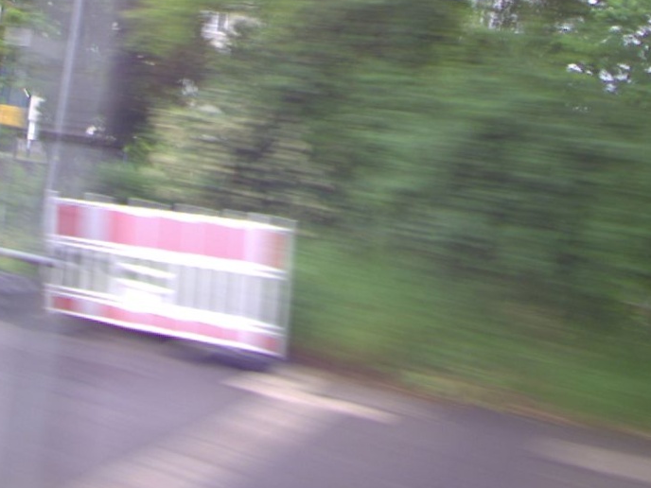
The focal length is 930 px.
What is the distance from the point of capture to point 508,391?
6.86m

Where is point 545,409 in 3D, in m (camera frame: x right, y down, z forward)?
(1.48, 1.08, 6.70)

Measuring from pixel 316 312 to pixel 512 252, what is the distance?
1.64 meters

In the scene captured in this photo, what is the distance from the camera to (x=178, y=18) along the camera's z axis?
37.4 feet

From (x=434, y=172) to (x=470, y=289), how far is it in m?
1.67

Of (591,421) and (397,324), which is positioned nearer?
(591,421)

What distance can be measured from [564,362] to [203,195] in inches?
226

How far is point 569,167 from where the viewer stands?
22.1ft

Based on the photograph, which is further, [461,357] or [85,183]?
[461,357]

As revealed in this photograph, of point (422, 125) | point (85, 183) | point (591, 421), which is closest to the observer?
point (85, 183)

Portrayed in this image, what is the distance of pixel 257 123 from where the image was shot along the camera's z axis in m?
10.2

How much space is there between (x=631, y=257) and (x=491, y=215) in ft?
3.51

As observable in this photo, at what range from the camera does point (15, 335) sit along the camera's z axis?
7.07 m

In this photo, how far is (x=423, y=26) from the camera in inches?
386

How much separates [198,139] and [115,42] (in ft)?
26.3

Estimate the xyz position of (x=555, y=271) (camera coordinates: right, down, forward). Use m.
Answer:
(1.62, 0.18, 6.95)

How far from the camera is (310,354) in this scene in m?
7.34

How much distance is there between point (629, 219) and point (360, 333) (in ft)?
6.57

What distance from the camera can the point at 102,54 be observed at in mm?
3092

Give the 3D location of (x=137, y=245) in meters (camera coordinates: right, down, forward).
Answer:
(-1.48, 0.01, 7.23)

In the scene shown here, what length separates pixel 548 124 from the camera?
270 inches

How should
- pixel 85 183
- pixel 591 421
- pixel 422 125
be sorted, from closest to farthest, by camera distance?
pixel 85 183, pixel 591 421, pixel 422 125

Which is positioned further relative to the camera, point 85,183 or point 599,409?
point 599,409
